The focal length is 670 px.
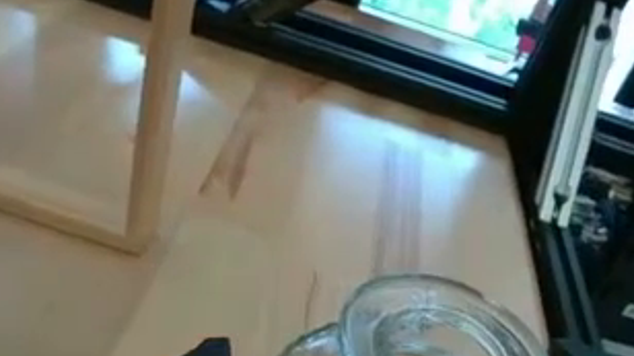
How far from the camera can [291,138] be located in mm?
430

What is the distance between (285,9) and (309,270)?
24.8 centimetres

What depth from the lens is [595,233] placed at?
534 mm

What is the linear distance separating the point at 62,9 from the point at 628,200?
451 millimetres

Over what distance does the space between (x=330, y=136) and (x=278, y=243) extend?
0.432ft

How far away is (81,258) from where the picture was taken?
0.287m

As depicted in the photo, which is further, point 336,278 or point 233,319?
point 336,278

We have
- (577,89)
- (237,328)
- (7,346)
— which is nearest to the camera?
(7,346)

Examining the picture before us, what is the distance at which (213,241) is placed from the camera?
32.1 cm

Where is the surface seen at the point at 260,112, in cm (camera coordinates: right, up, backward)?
(-3.7, 4.2, -44.9)

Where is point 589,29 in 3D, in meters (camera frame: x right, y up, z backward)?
(0.179, 0.096, -0.444)

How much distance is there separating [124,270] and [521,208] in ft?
0.873

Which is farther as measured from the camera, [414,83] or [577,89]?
[414,83]

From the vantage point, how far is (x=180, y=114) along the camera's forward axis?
416mm

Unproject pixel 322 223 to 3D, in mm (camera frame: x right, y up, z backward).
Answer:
(3, -25, -360)

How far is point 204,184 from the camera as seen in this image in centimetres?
36.0

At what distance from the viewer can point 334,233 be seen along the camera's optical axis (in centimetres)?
35.4

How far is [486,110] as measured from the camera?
0.512 metres

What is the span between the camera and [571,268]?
383mm

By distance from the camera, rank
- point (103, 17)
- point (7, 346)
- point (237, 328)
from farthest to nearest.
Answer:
point (103, 17) > point (237, 328) > point (7, 346)

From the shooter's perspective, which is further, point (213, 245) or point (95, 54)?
point (95, 54)

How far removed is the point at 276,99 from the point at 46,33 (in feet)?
0.522

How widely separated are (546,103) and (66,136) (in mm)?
324
